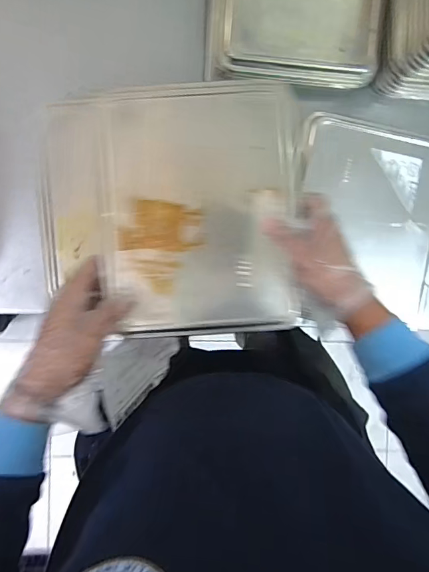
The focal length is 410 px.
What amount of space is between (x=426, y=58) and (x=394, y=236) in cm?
23.2

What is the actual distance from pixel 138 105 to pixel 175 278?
190 mm

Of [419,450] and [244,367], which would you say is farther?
[244,367]

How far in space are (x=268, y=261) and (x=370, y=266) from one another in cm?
20.8

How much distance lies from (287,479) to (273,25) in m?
0.52

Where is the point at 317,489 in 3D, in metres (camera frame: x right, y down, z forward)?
(0.086, 0.167, 0.368)

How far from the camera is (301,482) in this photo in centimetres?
37.3

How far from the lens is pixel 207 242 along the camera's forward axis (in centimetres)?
45.7

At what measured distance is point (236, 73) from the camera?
0.53 metres

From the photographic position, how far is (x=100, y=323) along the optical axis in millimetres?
429

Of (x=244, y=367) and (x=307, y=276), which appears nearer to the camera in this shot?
(x=307, y=276)

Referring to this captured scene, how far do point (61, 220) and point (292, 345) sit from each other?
391 mm

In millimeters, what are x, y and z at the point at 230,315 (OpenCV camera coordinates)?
(18, 31, 476)

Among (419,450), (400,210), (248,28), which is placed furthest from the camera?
(400,210)

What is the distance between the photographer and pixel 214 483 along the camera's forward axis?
384mm

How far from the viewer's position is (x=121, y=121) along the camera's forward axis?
417mm

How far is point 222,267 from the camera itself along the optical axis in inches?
18.23

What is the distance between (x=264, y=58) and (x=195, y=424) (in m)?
0.45

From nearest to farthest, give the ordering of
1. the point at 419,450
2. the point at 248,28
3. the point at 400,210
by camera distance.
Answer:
the point at 419,450, the point at 248,28, the point at 400,210

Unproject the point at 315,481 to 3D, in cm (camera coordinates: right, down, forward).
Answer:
(8.4, 16.1, 37.0)

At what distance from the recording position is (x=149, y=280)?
0.46 m

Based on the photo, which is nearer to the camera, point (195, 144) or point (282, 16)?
point (195, 144)

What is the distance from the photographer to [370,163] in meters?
0.54
